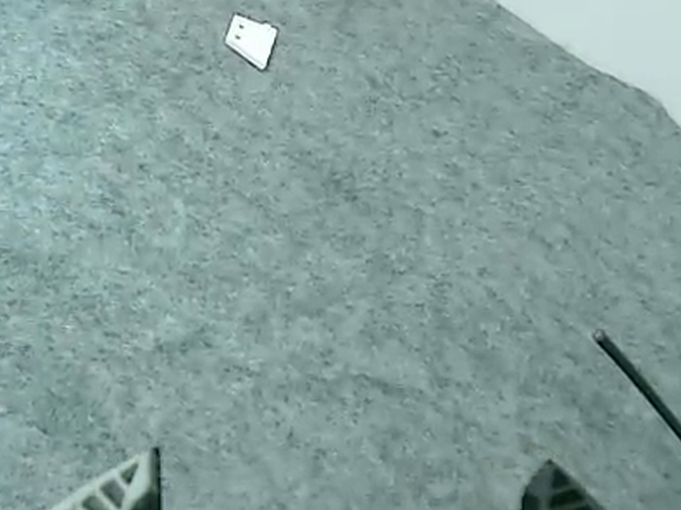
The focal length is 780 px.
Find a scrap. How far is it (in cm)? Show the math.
Pixel: (250, 43)
Endpoints: (225, 32), (272, 50)
Span in the image = sqrt((272 - 225)^2 + (50 - 32)^2) = 50 px
Physical span ≈ 1.7 cm
Distance = focal length * physical span / span in the image = 780 * 1.7 / 50 = 26.5 cm
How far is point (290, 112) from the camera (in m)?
0.263
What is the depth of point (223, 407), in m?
0.201
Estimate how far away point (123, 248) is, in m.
0.217
